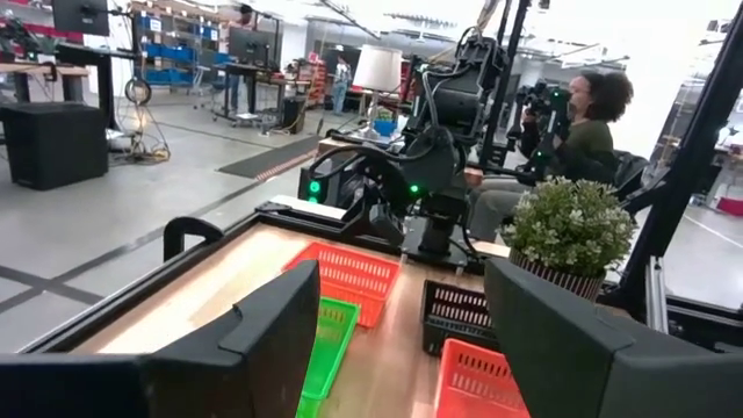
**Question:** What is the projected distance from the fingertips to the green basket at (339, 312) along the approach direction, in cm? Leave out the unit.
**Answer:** 29.8

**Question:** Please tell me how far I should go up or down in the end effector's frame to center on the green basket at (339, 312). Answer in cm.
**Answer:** down 22.0

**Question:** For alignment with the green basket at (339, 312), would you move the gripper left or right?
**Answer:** left

